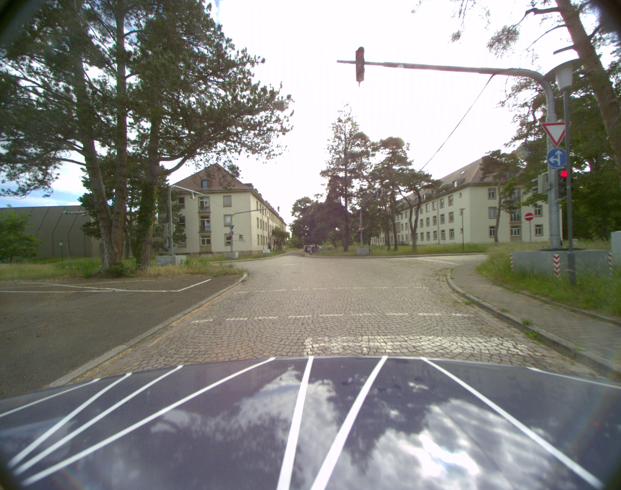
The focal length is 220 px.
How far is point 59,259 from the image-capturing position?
32934 millimetres

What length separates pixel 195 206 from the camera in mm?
39218

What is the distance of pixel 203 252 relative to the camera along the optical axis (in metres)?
39.3

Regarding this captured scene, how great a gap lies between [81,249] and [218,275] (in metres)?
45.4

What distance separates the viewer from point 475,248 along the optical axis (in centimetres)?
2741

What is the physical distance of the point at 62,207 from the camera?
128 feet

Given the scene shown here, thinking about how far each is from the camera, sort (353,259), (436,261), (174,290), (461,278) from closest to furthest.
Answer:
(174,290)
(461,278)
(436,261)
(353,259)

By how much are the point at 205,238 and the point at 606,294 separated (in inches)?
1704

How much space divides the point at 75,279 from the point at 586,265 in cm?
1967

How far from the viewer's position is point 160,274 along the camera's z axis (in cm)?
1240

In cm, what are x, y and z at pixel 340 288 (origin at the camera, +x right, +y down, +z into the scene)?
(108, 154, 810)

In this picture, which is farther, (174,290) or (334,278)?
(334,278)

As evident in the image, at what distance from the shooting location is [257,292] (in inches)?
325

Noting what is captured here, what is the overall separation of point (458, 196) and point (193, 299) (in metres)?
50.1

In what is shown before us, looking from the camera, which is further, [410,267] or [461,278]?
[410,267]

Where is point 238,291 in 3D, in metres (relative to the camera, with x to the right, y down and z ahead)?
(-2.91, 1.76, 8.64)

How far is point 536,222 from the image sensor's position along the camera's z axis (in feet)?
49.8

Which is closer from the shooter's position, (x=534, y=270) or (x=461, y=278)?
(x=534, y=270)

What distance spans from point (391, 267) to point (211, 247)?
33924mm

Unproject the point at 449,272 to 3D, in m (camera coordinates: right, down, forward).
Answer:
(7.51, 1.36, 11.92)

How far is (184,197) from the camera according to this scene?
39147 millimetres

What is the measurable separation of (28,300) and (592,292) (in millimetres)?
15319

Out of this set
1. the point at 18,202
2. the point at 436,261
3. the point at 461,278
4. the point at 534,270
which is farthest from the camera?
the point at 436,261
